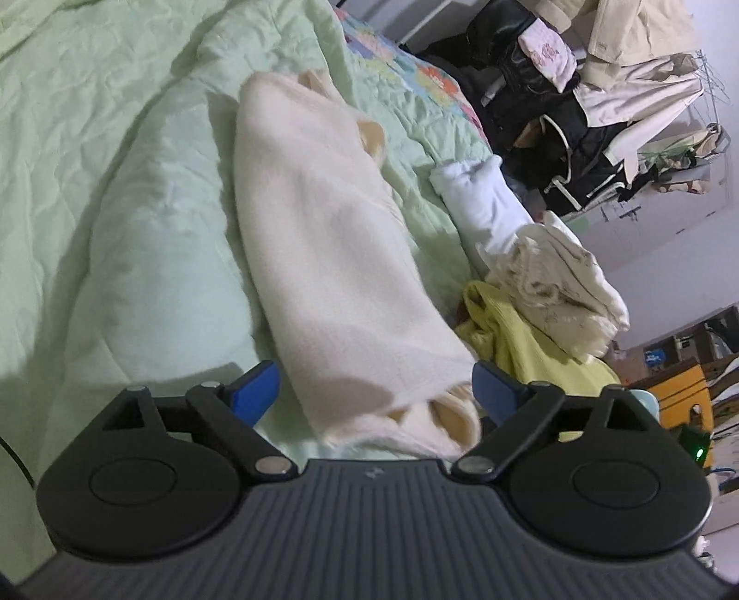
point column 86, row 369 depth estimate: 11.7 cm
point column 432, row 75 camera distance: 91.7 cm
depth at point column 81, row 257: 17.8 cm
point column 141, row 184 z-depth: 17.8 cm
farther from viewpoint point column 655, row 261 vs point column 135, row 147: point column 655, row 261
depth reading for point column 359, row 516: 5.0 cm
